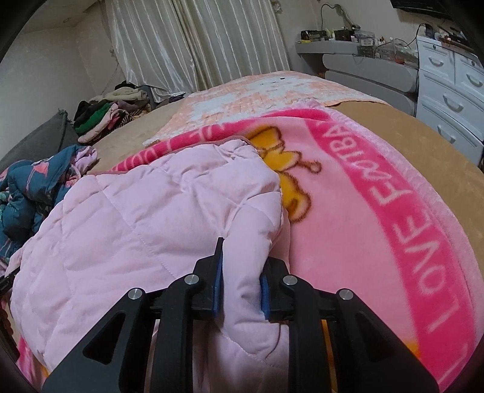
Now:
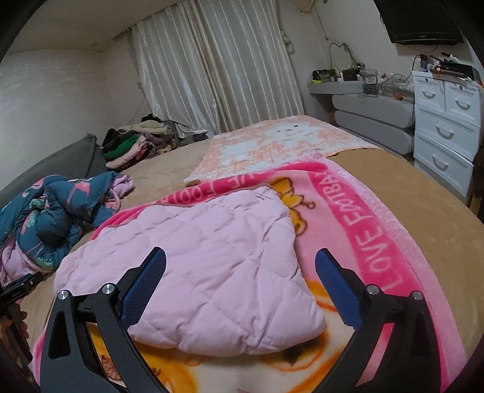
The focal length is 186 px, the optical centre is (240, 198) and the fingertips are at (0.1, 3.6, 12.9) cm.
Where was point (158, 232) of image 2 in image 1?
[73, 218]
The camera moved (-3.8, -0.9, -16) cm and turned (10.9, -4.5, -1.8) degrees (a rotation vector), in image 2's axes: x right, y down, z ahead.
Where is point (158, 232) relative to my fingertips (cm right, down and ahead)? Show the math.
Match in image 1: (73, 218)
Lens distortion: too large to triangulate
Depth ≈ 30.7 cm
Right of the camera ≈ -14.7 cm
Down from the camera ≈ 6.1 cm
From the fingertips = (right, down, depth) - fingertips = (-14.7, 6.1, 30.7) - (0.1, 3.6, 12.9) = (-14.8, 2.5, 17.8) cm
Is that point where the fingertips would close? no
